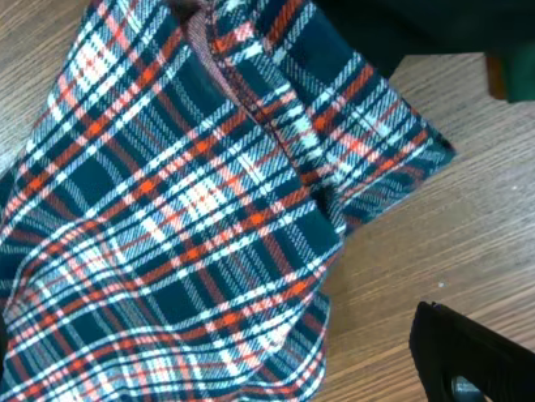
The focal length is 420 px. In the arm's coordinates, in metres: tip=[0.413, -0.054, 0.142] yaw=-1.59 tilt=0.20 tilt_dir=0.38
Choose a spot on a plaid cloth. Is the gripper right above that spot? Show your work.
Plaid cloth: pixel (148, 243)
Going straight down, the gripper lands at: (234, 199)
Gap right in the image ≈ -0.041 m
Gap up in the image ≈ -0.029 m
Image right, in the arm's axes = (cos(yaw), sin(yaw)) = (cos(-1.59), sin(-1.59)) = (-0.019, -1.000)
Image up, in the arm's axes = (-sin(yaw), cos(yaw)) = (1.000, -0.019)
Move = gap right × image right + gap up × image up = -0.041 × (-0.019, -1.000) + (-0.029) × (1.000, -0.019) = (-0.028, 0.042) m
Target = tip + move = (0.413, -0.054) + (-0.028, 0.042) = (0.385, -0.012) m
Length of the move = √((-0.028)² + 0.042²) = 0.050 m
Lined up (within 0.02 m)? 0.050 ≥ 0.02, so no
